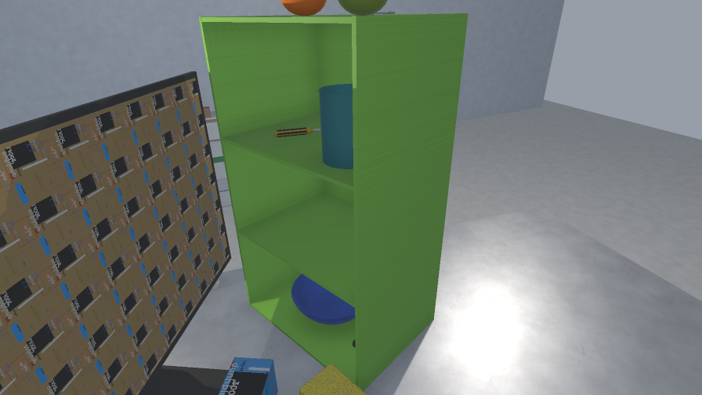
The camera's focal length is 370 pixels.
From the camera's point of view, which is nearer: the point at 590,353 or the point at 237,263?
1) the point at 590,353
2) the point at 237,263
1
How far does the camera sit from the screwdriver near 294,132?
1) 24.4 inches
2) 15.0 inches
1
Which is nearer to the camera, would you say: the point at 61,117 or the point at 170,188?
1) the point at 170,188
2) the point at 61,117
2
